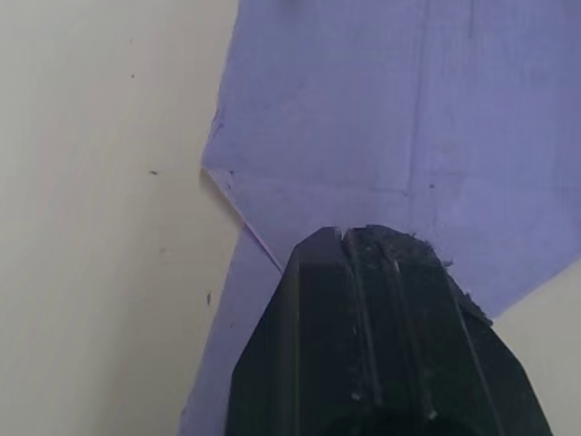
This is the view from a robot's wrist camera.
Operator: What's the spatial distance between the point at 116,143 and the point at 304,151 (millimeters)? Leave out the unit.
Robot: 41
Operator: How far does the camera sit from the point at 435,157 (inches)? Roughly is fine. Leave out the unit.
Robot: 4
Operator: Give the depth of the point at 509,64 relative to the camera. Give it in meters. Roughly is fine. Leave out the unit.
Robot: 0.11
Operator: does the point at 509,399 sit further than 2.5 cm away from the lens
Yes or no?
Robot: Yes
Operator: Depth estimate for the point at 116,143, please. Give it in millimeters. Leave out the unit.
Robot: 119
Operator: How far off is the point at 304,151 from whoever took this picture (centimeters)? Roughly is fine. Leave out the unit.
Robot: 11
